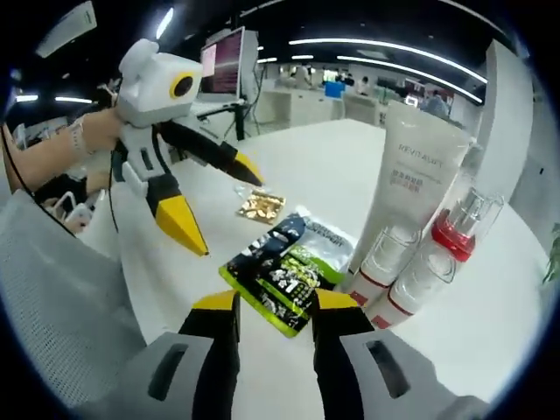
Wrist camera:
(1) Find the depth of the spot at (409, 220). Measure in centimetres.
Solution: 10.6
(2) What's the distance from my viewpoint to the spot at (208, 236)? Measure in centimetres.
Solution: 25.1
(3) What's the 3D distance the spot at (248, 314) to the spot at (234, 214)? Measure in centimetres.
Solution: 16.1
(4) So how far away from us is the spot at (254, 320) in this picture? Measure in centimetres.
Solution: 16.3
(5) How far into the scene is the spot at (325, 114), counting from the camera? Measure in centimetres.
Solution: 229.5
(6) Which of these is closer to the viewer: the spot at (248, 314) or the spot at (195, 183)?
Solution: spot at (248, 314)
